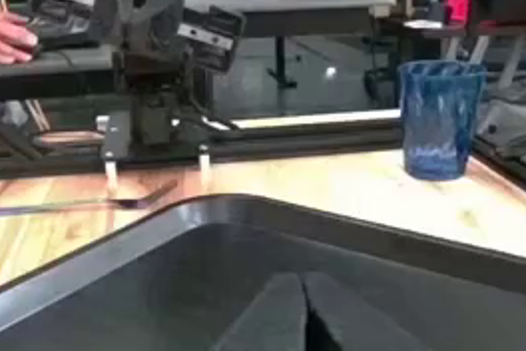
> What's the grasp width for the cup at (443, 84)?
73 millimetres
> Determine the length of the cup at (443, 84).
125 millimetres
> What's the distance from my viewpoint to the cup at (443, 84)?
657 millimetres
